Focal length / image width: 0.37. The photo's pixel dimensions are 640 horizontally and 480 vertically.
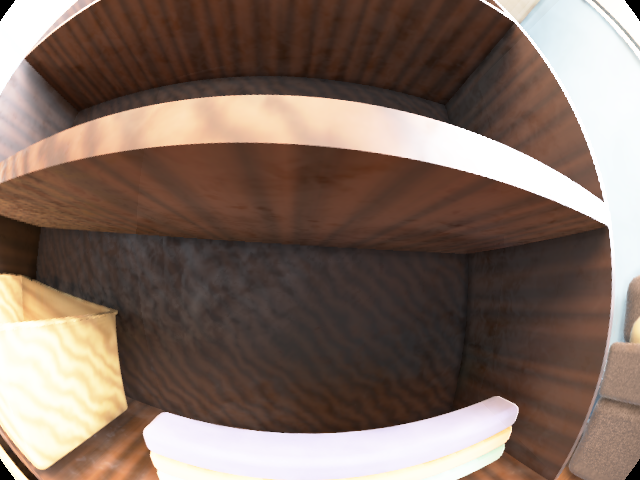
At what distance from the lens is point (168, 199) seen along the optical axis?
17.4 centimetres

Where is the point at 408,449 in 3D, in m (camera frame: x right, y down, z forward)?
(0.093, 0.221, 0.163)

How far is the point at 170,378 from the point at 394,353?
47.5 cm

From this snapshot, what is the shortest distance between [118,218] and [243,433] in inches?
12.90

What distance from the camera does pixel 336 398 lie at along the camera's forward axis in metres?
0.39

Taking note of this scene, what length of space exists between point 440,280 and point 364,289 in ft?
0.57

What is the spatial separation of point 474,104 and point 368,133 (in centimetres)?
54.0

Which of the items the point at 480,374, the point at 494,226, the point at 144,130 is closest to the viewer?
the point at 144,130

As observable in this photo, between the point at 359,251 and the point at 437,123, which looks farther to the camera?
the point at 359,251

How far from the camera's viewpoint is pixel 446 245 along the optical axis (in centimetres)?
36.0

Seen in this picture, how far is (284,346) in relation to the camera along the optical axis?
402mm

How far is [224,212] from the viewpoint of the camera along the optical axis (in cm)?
21.7

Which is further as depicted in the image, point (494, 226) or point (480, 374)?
point (480, 374)

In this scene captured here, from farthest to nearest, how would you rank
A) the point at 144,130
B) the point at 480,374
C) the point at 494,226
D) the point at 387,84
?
the point at 387,84, the point at 480,374, the point at 494,226, the point at 144,130

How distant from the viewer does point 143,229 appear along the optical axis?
336mm

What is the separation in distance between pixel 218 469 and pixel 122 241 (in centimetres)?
48.4

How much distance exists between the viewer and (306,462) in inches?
6.03

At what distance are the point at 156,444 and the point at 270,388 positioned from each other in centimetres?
27.4

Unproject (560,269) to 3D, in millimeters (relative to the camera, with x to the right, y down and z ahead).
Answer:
(366, 45, 218)

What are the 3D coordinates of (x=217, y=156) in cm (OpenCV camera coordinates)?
(-5.2, -4.3, 10.6)

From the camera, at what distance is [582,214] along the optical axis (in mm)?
124

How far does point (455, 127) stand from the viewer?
4.30 inches

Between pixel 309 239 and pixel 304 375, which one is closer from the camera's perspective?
pixel 309 239
